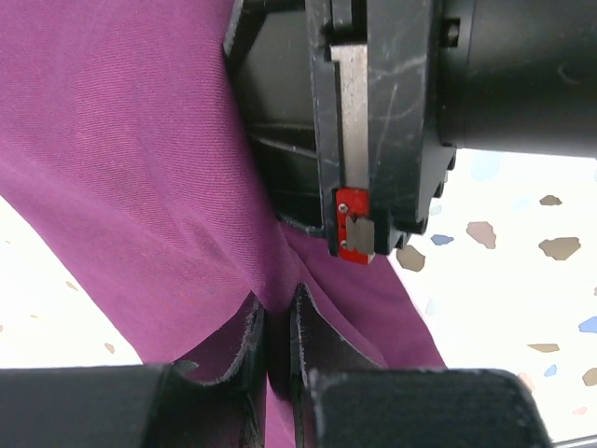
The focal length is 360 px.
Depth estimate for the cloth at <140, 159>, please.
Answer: 139mm
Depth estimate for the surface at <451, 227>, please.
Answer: 198mm
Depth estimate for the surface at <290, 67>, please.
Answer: 97mm
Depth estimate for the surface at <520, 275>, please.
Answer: 203mm
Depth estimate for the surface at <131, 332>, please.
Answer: 254mm
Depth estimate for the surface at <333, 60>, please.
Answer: 69mm
